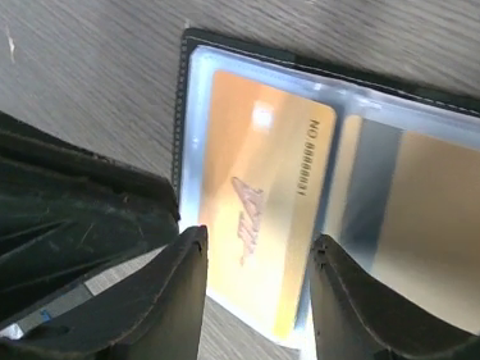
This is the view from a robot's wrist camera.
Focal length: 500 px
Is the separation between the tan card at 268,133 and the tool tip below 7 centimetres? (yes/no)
yes
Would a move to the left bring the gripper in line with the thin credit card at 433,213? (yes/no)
no
